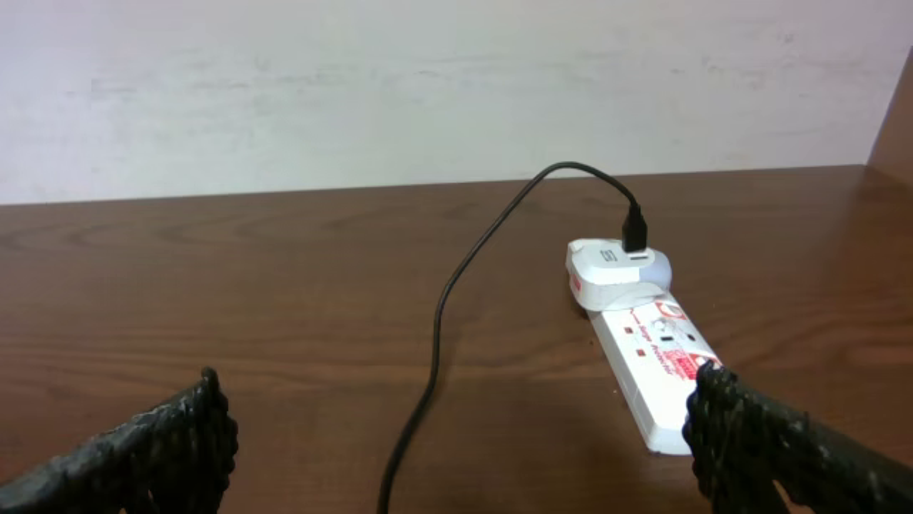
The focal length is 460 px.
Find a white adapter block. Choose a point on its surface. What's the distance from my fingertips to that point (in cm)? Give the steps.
Where the fingertips would meet: at (451, 425), depth ~ 9.5 cm
White adapter block: at (654, 344), depth ~ 30.2 cm
Forward = object depth - fingertip depth = 30.2 - 9.5 = 20.7 cm
Right of the fingertips ~ 13.2 cm
Down from the fingertips ~ 2.4 cm
Straight-line distance = sqrt(forward**2 + right**2 + down**2) = sqrt(20.7**2 + 13.2**2 + 2.4**2) = 24.7 cm
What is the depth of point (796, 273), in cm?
40.6
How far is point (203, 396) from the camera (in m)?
0.09
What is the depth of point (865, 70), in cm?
55.3
